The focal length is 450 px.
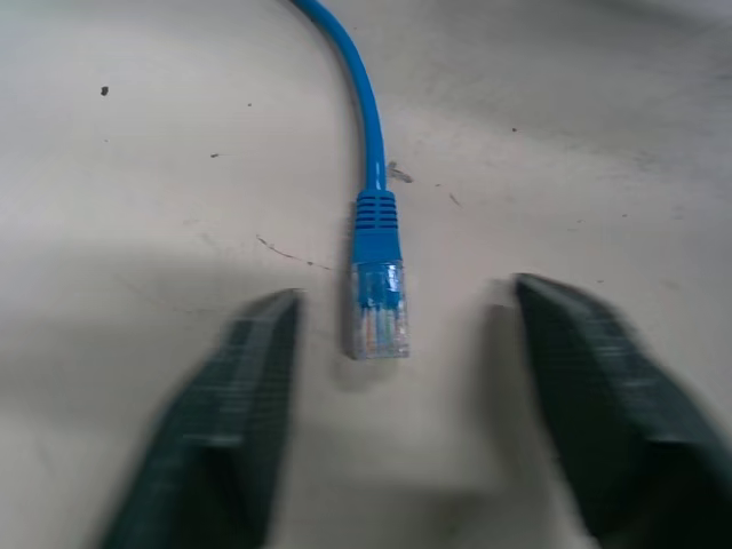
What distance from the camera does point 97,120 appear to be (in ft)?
0.418

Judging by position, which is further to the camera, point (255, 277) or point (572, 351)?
point (255, 277)

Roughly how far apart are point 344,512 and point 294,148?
0.091 meters

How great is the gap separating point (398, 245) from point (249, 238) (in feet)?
0.126

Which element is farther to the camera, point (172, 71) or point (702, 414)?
point (172, 71)

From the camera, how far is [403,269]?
104 millimetres

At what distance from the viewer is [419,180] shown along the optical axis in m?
0.122

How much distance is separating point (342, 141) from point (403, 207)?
27 mm

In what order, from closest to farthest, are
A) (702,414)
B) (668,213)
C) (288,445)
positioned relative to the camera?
(702,414)
(288,445)
(668,213)

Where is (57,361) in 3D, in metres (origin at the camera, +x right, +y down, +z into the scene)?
(-0.070, 0.019, 0.101)

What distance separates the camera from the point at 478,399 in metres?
0.098

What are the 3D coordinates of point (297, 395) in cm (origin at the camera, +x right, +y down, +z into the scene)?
(-1.5, 2.6, 9.8)

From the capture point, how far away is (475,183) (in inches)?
4.83

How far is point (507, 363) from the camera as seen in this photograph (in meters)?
0.102

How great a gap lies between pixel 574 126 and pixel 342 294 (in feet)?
0.278

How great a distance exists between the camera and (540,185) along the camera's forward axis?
0.403 feet

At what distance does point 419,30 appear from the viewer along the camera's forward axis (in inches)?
5.57

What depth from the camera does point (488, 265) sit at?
0.368ft

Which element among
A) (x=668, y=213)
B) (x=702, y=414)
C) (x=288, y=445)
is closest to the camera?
(x=702, y=414)

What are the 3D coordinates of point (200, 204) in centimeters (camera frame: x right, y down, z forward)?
(-4.4, -1.9, 11.8)

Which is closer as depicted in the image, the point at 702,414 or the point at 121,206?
the point at 702,414

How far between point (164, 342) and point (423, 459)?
0.209ft
